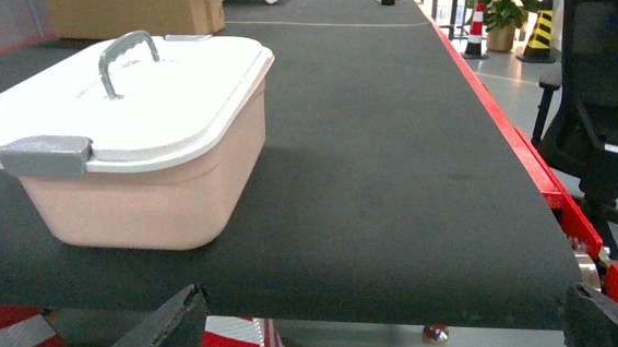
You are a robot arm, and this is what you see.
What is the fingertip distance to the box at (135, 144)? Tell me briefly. Roughly 12.2 inches.
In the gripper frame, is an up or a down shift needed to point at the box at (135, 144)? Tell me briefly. The gripper should go down.
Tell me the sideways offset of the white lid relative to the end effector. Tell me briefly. Best guess: 6.7 inches to the left.
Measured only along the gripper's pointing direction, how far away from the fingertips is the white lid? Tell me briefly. 13.0 inches in the pointing direction.
